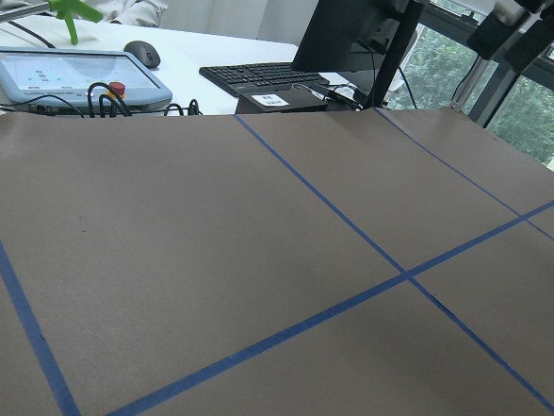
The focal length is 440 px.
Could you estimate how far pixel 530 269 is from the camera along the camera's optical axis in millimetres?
658

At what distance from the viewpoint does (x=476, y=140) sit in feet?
3.595

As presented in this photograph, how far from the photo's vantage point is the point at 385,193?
701 millimetres

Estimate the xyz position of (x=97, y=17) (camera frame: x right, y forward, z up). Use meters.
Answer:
(-0.435, 1.066, 0.462)

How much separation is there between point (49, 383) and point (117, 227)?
0.578ft

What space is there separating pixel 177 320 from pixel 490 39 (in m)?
0.330

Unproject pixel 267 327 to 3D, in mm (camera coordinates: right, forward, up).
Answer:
(-9, 405, -111)

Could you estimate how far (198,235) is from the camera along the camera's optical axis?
477 mm

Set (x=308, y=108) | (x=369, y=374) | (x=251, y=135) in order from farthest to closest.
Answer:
(x=308, y=108)
(x=251, y=135)
(x=369, y=374)

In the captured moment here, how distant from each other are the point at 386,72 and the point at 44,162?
0.876 meters

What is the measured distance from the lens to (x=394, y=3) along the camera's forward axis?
1.070 meters

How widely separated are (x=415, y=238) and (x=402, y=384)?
0.262 metres

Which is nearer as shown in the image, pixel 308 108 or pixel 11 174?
pixel 11 174

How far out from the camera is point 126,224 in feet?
1.492

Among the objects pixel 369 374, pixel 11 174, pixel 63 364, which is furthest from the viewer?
pixel 11 174

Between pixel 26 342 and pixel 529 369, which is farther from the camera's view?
pixel 529 369

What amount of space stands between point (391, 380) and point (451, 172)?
573mm

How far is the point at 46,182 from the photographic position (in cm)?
46.6

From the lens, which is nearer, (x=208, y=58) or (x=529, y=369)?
(x=529, y=369)

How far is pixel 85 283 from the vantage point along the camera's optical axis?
37.9 centimetres

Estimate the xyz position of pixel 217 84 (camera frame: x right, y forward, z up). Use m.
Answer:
(-0.152, 1.118, 0.314)

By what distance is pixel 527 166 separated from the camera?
3.490ft

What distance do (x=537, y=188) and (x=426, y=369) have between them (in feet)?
2.341
